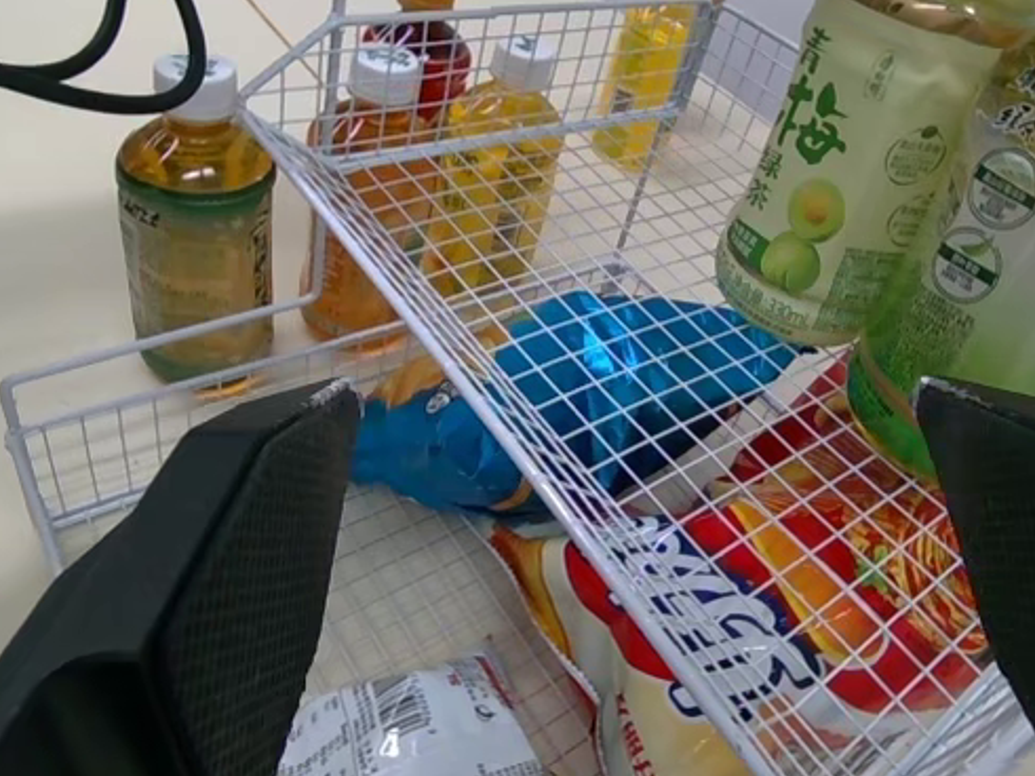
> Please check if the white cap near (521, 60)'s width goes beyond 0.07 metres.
No
